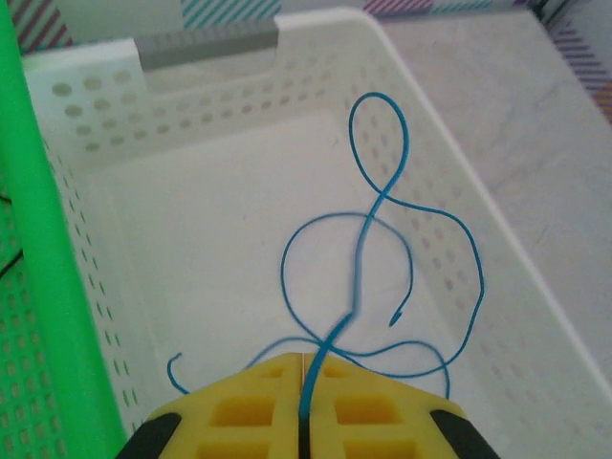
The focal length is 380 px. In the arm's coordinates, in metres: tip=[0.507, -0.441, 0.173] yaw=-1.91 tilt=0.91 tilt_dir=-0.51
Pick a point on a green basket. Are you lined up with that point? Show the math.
Green basket: at (69, 363)
Going straight down, the gripper lands at: (250, 391)
Gap right in the image ≈ -0.068 m
Gap up in the image ≈ 0.006 m
Image right, in the arm's axes = (cos(yaw), sin(yaw)) = (cos(-1.91), sin(-1.91)) = (-0.333, -0.943)
Image up, in the arm's axes = (-sin(yaw), cos(yaw)) = (0.943, -0.333)
Move = gap right · image right + gap up · image up = -0.068 · (-0.333, -0.943) + 0.006 · (0.943, -0.333) = (0.028, 0.062) m
Goal = tip + move = (0.507, -0.441) + (0.028, 0.062) = (0.535, -0.379) m
Distance to move = √(0.028² + 0.062²) = 0.068 m
Lined up (within 0.02 m)? 0.068 ≥ 0.02, so no
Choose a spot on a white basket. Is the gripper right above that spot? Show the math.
White basket: at (187, 185)
Going straight down, the gripper lands at: (250, 391)
Gap right in the image ≈ -0.049 m
Gap up in the image ≈ 0.128 m
Image right, in the arm's axes = (cos(yaw), sin(yaw)) = (cos(-1.91), sin(-1.91)) = (-0.333, -0.943)
Image up, in the arm's axes = (-sin(yaw), cos(yaw)) = (0.943, -0.333)
Move = gap right · image right + gap up · image up = -0.049 · (-0.333, -0.943) + 0.128 · (0.943, -0.333) = (0.137, 0.004) m
Goal = tip + move = (0.507, -0.441) + (0.137, 0.004) = (0.644, -0.437) m
Distance to move = √(0.137² + 0.004²) = 0.137 m
Lined up (within 0.02 m)? 0.137 ≥ 0.02, so no
